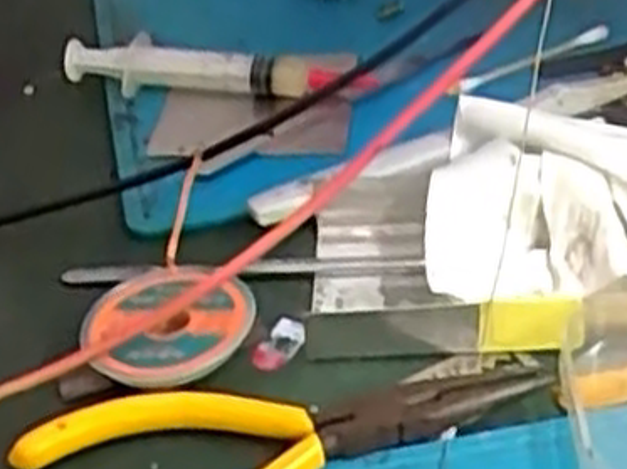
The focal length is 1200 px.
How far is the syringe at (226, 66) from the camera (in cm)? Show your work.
Endpoints: (62, 66), (351, 68)
True size: about 10.3 cm
Apparent size = sqrt((351 - 62)^2 + (68 - 66)^2) = 289 px
Depth = focal length * true size / apparent size = 1200 * 10.3 / 289 = 42.8 cm
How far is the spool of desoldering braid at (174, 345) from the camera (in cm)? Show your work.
Endpoints: (89, 365), (252, 292)
True size: about 4.8 cm
Apparent size = sqrt((252 - 89)^2 + (365 - 292)^2) = 179 px
Depth = focal length * true size / apparent size = 1200 * 4.8 / 179 = 32.2 cm
